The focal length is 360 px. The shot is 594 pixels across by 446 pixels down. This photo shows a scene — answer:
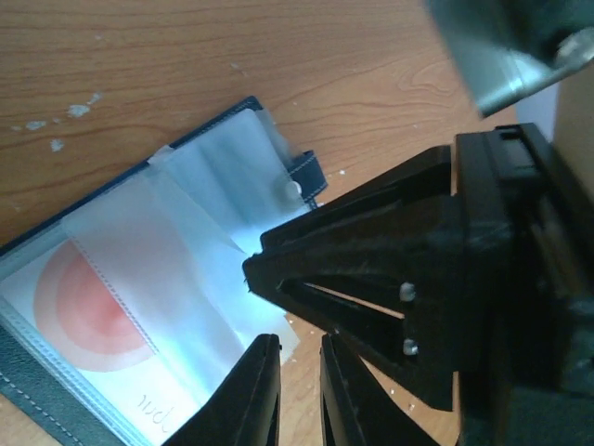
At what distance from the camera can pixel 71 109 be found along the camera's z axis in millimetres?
137

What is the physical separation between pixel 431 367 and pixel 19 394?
0.132m

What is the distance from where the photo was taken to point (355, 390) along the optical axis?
6.4cm

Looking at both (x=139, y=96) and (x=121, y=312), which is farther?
(x=139, y=96)

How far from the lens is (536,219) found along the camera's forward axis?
0.287 feet

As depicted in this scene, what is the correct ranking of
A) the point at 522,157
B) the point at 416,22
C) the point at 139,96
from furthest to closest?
1. the point at 416,22
2. the point at 139,96
3. the point at 522,157

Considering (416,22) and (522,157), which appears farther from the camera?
(416,22)

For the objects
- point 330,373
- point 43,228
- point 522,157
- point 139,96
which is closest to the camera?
point 330,373

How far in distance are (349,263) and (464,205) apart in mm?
34

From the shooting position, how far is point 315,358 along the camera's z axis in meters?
0.215

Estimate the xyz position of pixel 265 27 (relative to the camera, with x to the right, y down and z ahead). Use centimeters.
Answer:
(-1.6, -11.3, 20.8)

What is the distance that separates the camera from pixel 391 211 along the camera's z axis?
10.1cm

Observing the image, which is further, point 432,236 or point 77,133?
point 77,133

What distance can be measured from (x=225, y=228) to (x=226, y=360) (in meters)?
0.060

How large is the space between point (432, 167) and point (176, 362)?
0.121 metres

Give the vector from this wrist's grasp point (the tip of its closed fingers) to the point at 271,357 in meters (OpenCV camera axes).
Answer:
(-0.006, -0.004, -0.012)

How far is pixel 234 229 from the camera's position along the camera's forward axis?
0.174m

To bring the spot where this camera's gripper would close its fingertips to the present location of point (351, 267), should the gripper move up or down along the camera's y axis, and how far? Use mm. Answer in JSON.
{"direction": "up", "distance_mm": 22}

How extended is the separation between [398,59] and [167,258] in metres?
0.265

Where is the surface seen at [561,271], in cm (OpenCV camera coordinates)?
(5.2, 0.9, 6.9)

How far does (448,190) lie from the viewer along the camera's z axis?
0.117 meters

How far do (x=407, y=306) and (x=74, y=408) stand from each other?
0.392 feet

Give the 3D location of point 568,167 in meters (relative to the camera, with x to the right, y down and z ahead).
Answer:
(0.073, -0.015, 0.096)

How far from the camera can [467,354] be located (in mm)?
96

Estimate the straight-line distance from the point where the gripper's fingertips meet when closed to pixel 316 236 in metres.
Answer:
0.037

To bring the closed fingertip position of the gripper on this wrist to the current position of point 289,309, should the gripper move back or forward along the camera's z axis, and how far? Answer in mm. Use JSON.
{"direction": "forward", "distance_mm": 40}

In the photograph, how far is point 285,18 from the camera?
21.9cm
